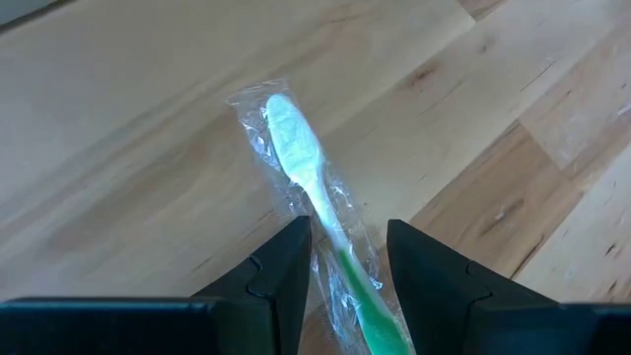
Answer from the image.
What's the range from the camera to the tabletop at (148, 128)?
~10.4 centimetres
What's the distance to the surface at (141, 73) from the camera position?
~10.6 centimetres
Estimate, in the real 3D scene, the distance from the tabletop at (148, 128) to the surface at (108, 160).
~1.5 centimetres
